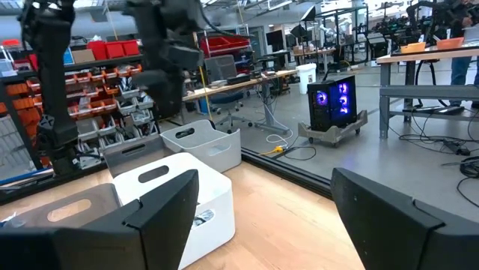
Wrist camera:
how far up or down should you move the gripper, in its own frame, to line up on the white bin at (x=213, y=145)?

down: 146 mm

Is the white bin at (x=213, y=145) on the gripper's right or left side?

left

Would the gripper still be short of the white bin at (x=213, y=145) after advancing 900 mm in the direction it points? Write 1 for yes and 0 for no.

0

